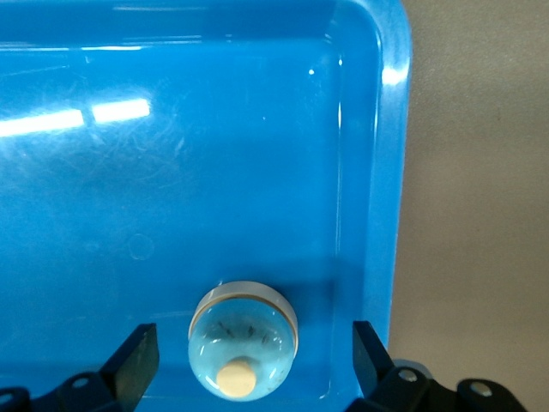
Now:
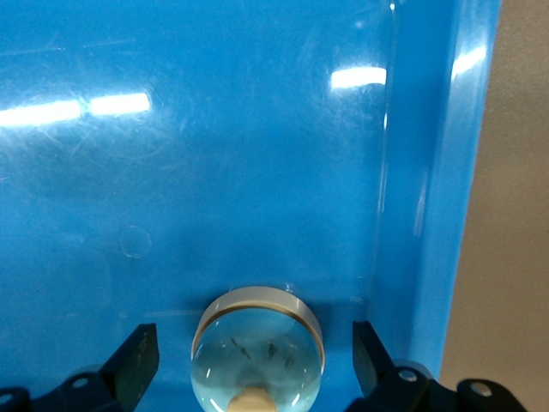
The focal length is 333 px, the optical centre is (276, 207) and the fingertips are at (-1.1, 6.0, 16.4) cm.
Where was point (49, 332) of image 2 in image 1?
[60, 332]
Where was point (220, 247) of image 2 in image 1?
[210, 249]
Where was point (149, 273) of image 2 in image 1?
[152, 273]
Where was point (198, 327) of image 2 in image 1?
[194, 315]
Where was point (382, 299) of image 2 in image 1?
[343, 278]
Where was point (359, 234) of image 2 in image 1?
[323, 230]
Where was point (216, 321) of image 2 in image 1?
[208, 309]
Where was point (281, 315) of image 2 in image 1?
[259, 303]
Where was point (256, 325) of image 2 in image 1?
[239, 312]
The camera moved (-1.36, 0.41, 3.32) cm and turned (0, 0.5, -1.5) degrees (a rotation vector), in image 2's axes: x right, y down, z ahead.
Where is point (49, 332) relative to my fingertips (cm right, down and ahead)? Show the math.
In image 1: (60, 332)
Lens distortion: small
Corrected for the turn = (60, 332) rotated by (0, -0.5, 1.5) degrees = (53, 327)
Parallax in y = 327 - 332 = -5 px, too small to triangulate
Depth ≈ 17.2 cm
Right of the camera ≈ -11.9 cm
Down from the camera ≈ 6.6 cm
From the fingertips = (right, down, depth) - fingertips = (-11.9, 6.6, 17.2) - (-1.1, 6.0, 16.4) = (-10.8, 0.6, 0.8) cm
Would the fingertips close on that exact spot? no
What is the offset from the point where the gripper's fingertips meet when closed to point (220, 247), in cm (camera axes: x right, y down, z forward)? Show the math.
In image 1: (210, 249)
Lens distortion: small
Corrected for the turn = (210, 249) rotated by (0, -0.5, 1.5) degrees = (206, 247)
Parallax in x = 206 - 220 = -14 px
Pixels from centre = 206 - 276 = -70 px
Depth = (focal length × move right - pixels from centre × move ahead) / parallax = (333 × (-1.36) - (-70) × 3.32) / (-14) = (-452.88 - (-232.4)) / (-14) = -220.48 / (-14) = 15.7 cm
Right of the camera = (x - centre x) × depth / focal length = (220 - 276) × 15.7 / 333 = -2.6 cm
Down from the camera = (y - centre y) × depth / focal length = (247 - 207) × 15.7 / 333 = 1.9 cm
From the fingertips = (right, down, depth) - fingertips = (-2.6, 1.9, 15.7) - (-1.1, 6.0, 16.4) = (-1.5, -4.1, -0.7) cm
Would the fingertips close on that exact spot? no
